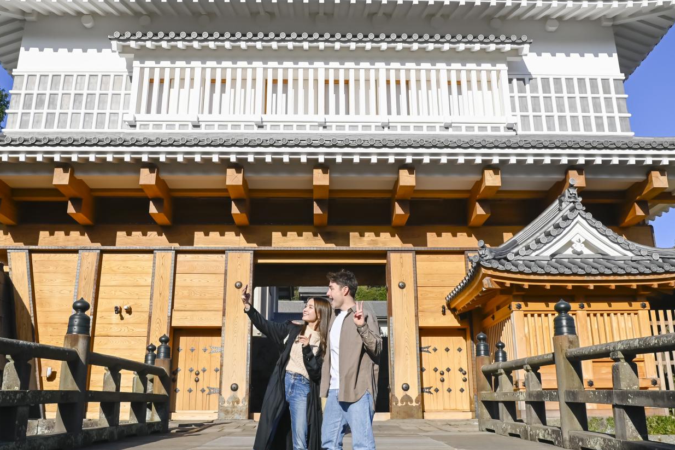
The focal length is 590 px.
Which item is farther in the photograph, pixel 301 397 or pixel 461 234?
pixel 461 234

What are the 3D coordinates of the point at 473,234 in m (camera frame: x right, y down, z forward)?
(2.85, 0.19, 12.37)

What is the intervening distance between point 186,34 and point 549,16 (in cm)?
815

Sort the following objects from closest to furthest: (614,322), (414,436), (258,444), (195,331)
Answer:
(258,444) < (414,436) < (614,322) < (195,331)

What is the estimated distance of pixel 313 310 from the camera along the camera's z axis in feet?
13.3

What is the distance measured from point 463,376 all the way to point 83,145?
862 centimetres

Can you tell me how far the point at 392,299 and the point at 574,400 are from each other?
19.3ft

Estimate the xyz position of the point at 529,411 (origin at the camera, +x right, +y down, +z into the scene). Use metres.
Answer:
(2.44, 2.36, 7.50)

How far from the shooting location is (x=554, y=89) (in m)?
13.2

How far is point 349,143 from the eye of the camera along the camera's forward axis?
10.8m

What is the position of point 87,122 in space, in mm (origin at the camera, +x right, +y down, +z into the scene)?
(-5405, -2218, 12628)

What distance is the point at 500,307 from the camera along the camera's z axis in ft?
34.5

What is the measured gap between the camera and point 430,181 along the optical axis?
11746 mm

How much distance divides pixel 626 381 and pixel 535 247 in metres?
4.77

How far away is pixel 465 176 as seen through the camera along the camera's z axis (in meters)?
11.6

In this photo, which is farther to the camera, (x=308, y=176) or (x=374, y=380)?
(x=308, y=176)

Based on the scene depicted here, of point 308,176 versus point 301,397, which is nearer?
point 301,397

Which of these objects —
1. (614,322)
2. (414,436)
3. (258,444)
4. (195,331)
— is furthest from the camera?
(195,331)

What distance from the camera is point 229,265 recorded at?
472 inches

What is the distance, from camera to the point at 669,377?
971cm

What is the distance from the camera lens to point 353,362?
151 inches

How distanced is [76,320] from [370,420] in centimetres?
462

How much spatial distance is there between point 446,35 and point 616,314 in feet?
22.6
